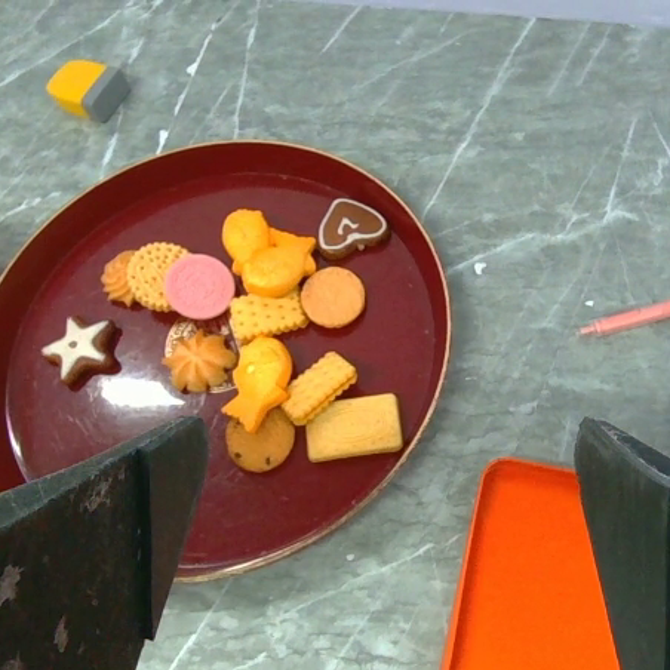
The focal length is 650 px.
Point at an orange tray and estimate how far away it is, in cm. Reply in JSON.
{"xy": [531, 652], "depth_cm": 33.4}
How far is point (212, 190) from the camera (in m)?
0.47
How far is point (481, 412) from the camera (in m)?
0.39
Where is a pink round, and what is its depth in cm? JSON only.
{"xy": [200, 288], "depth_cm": 41.9}
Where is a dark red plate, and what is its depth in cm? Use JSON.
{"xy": [43, 426], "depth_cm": 40.1}
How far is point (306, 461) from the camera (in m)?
0.38
